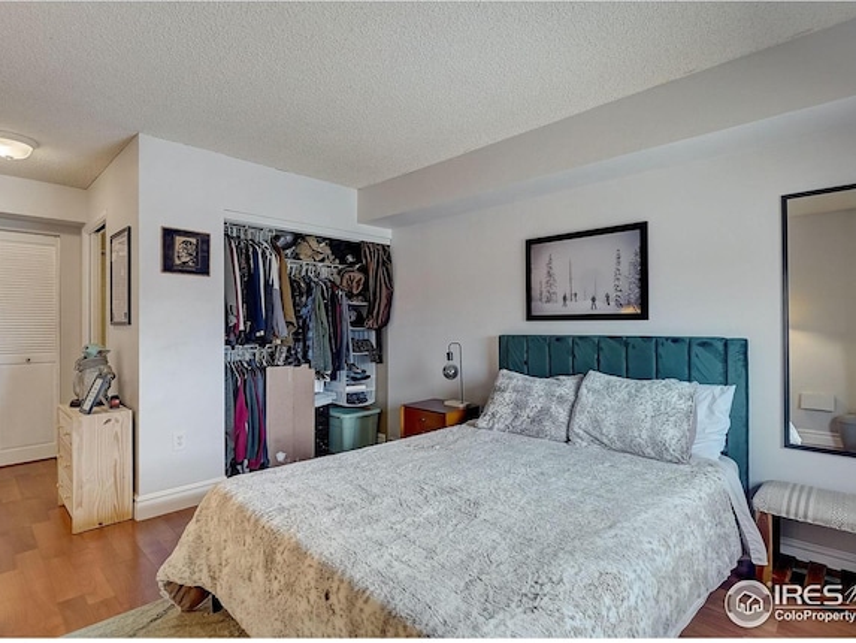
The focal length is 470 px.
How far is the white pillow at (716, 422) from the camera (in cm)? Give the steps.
Edge pixels: (716, 384), (707, 459)
Actual span ≈ 38.8 cm
Apparent span = sqrt((716 - 707)^2 + (459 - 384)^2) = 76 px
Distance = focal length * actual span / apparent span = 470 * 38.8 / 76 = 239.9 cm
